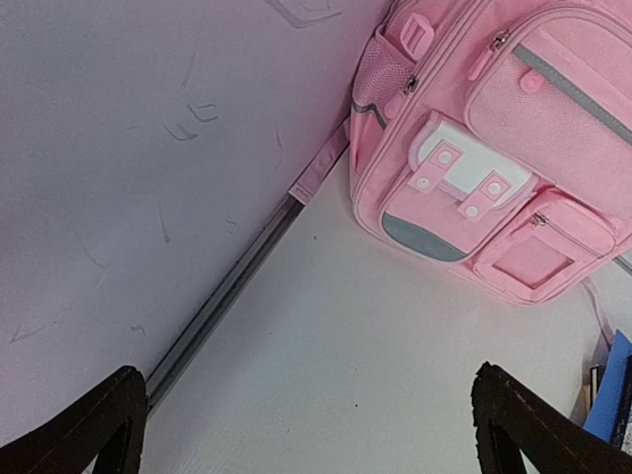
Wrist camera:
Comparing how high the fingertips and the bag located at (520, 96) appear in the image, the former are lower.
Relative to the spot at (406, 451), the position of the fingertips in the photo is higher.
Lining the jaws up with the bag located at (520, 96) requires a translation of 14.7 cm to the right and 4.5 cm up.
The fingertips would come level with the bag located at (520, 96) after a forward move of 19.1 cm.
